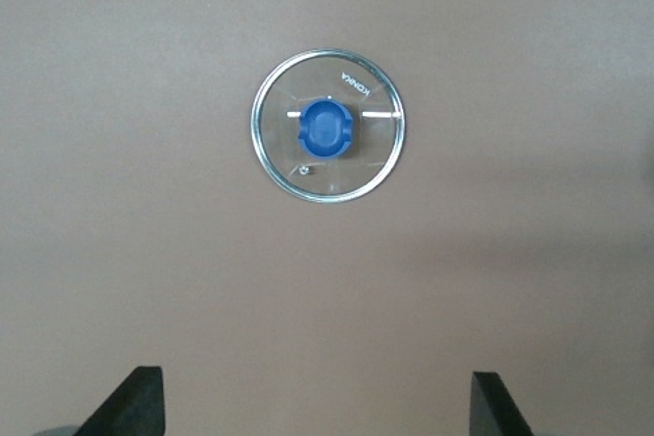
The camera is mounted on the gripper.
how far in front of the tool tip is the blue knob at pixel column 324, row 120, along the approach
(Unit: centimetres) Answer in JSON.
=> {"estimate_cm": 38}
